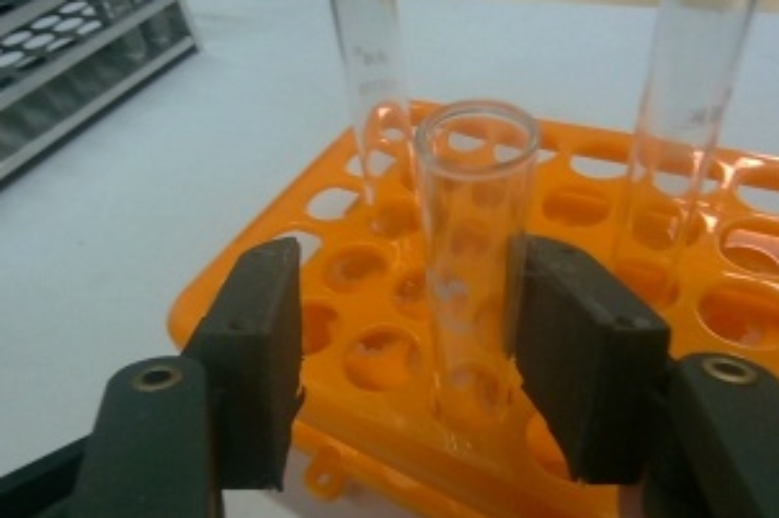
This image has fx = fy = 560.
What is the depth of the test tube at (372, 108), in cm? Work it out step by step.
Physical span ~ 1.5 cm
Endpoints: (349, 112), (408, 104)
Span in the image = sqrt((408 - 349)**2 + (112 - 104)**2) = 60 px
Distance = focal length * physical span / span in the image = 560 * 1.5 / 60 = 14.0 cm
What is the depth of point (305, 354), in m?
0.141
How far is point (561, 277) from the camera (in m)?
0.085
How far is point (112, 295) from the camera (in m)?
0.238
